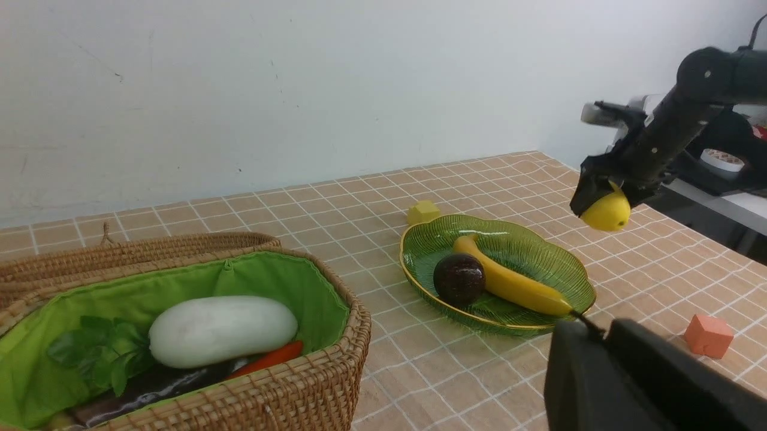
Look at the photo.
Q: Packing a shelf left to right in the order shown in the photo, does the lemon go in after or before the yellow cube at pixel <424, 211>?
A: After.
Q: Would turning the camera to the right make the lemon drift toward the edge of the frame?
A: No.
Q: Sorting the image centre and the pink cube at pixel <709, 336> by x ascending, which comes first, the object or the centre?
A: The centre.
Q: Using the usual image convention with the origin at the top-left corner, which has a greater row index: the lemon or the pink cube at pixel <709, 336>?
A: The pink cube.
